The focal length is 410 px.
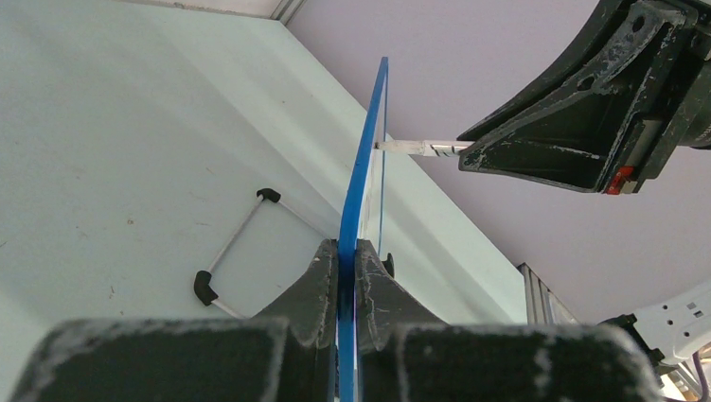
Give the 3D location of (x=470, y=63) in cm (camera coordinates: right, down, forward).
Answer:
(21.4, -25.6, 75.6)

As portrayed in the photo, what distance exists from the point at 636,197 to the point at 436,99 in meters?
0.411

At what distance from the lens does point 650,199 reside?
742 mm

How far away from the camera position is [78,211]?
0.275 meters

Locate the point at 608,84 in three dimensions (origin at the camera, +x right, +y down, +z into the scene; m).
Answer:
(0.128, -0.059, 0.204)

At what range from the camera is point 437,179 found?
0.851m

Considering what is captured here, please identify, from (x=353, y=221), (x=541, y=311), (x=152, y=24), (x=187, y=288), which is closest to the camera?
(x=353, y=221)

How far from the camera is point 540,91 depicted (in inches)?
9.30

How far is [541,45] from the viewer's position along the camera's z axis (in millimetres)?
709

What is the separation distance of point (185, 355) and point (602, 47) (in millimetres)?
244

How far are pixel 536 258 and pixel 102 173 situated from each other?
31.53 inches

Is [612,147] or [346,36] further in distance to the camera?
[346,36]

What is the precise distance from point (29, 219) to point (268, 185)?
21.9 cm

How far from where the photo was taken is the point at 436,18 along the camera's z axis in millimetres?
746

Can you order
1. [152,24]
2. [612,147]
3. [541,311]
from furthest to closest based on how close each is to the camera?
1. [541,311]
2. [152,24]
3. [612,147]

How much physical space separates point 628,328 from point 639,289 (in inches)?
14.25

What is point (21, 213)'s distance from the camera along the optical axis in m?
0.249

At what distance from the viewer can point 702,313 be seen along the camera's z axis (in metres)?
0.465

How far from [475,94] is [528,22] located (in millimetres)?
148

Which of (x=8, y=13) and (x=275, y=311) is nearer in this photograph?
(x=275, y=311)

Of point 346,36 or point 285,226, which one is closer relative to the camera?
point 285,226

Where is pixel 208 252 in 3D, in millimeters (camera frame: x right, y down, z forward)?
(-118, 41, 328)

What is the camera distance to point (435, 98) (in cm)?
79.7
